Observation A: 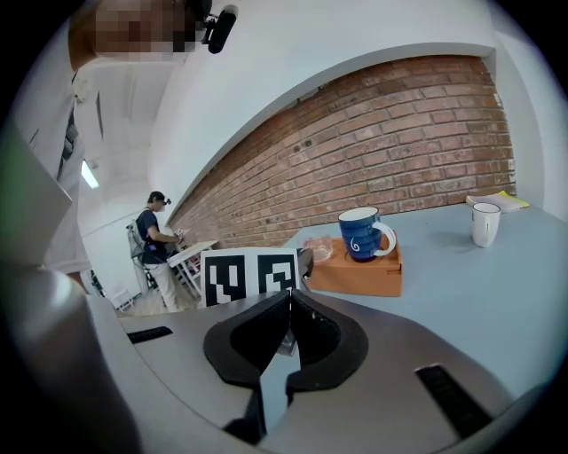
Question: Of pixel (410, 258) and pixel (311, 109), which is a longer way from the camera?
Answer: Pixel (311, 109)

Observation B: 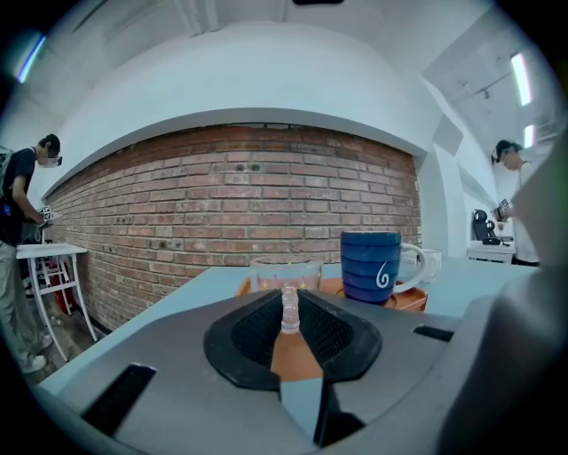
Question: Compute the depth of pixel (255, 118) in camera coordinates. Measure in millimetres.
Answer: About 494 millimeters

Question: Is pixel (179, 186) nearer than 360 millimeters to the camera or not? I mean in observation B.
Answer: No

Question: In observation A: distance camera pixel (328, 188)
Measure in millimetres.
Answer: About 650 millimeters

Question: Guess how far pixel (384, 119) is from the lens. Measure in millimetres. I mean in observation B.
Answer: About 509 millimeters

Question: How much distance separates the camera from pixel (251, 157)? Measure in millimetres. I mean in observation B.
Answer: About 561 millimeters

